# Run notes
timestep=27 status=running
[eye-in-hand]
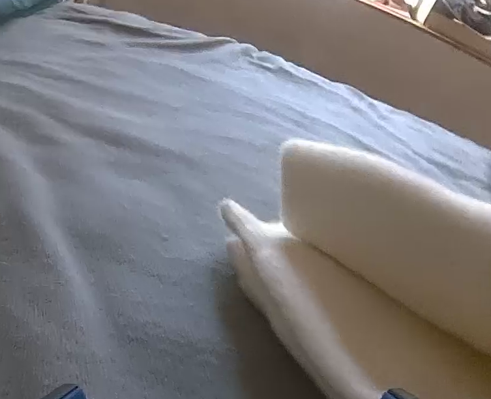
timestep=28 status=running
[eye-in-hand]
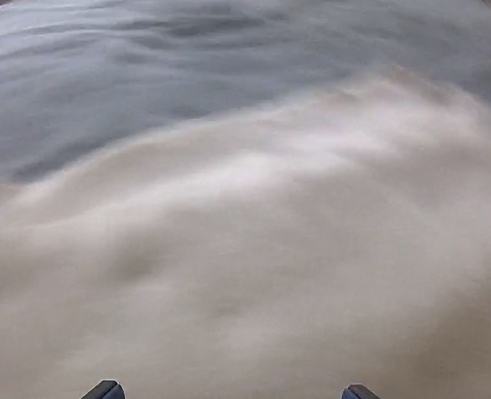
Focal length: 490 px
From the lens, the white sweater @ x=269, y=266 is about 24.3 cm away.
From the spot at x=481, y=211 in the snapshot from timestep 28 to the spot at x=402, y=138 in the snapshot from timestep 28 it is 8.5 cm.
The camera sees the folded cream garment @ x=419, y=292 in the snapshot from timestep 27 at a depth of 24.4 cm.
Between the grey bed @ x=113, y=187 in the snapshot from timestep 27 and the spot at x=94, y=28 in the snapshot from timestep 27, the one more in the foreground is the grey bed @ x=113, y=187 in the snapshot from timestep 27.
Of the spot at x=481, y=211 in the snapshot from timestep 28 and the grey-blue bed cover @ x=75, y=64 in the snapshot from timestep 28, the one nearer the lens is the spot at x=481, y=211 in the snapshot from timestep 28.
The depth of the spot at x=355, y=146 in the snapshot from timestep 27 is 61.3 cm.
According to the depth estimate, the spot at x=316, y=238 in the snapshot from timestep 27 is 29.2 cm from the camera.
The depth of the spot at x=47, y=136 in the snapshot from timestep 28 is 40.1 cm.
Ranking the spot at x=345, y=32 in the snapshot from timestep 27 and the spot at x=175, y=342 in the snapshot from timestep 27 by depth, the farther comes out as the spot at x=345, y=32 in the snapshot from timestep 27.
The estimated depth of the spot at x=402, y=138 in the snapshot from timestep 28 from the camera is 34.8 cm.
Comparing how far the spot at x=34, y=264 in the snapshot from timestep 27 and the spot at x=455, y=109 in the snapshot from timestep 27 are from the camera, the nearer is the spot at x=34, y=264 in the snapshot from timestep 27.
